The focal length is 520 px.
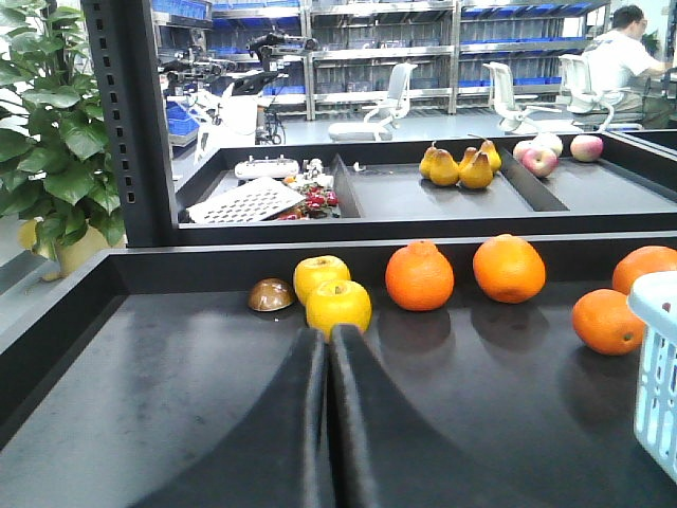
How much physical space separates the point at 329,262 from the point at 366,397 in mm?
681

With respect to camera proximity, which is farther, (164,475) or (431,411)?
(431,411)

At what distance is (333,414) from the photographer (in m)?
0.099

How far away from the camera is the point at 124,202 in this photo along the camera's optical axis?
86.1cm

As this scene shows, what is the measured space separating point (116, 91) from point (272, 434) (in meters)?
0.808

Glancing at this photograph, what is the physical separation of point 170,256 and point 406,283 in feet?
1.198

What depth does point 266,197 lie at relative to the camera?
117.6 cm

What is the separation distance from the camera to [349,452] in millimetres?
73

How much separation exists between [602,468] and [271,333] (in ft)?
1.346

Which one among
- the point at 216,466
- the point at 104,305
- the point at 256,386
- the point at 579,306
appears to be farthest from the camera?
the point at 104,305

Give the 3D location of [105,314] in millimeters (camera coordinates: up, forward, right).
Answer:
(-119, 774, -318)

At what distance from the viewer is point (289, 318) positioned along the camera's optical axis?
0.755 meters

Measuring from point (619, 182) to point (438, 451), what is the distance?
1.484m

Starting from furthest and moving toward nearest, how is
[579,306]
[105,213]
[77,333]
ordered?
[105,213] > [77,333] > [579,306]

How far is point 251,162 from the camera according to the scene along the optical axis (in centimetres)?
145.6

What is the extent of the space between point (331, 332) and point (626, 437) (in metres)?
0.530

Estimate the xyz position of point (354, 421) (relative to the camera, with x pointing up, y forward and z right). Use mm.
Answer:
(-28, 78, 5)

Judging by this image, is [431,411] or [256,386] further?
[256,386]

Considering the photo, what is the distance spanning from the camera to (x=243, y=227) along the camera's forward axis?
3.039 feet

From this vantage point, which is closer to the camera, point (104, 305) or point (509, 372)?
point (509, 372)

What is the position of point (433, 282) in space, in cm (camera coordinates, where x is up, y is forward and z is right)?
(-6.8, 73.0, 15.4)

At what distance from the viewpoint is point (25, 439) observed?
53.7cm

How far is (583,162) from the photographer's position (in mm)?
1574
